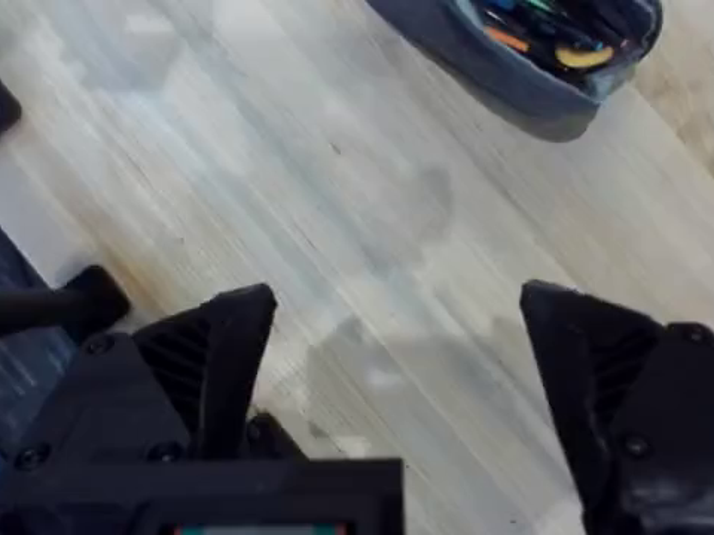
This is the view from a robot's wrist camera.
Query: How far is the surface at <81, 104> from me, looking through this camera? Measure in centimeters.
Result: 44.0 cm
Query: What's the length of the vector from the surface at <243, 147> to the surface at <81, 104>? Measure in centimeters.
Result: 13.2 cm
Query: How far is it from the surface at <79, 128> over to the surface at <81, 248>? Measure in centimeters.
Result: 9.5 cm
